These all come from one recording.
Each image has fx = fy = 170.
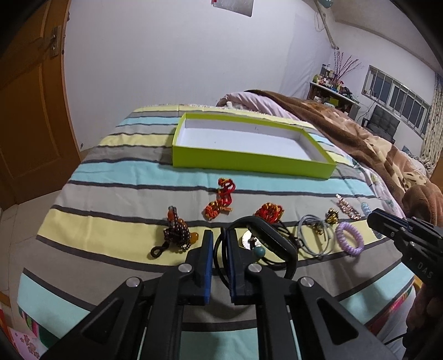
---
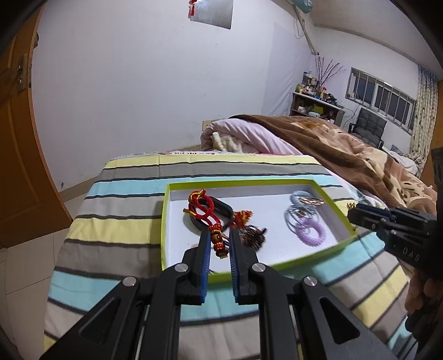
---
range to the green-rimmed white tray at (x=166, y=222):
8.1 in.
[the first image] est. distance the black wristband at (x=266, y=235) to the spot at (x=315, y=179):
8.2 in.
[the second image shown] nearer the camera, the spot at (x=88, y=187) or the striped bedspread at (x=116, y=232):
The striped bedspread at (x=116, y=232).
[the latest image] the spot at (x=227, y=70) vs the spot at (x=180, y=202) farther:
The spot at (x=227, y=70).
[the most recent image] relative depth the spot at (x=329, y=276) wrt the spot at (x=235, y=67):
-41.5 in.
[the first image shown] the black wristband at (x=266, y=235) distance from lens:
4.5 in.
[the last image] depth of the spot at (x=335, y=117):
67.7 in.
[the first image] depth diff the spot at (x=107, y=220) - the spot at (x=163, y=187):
-1.9 in.
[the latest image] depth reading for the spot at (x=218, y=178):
13.2 in.
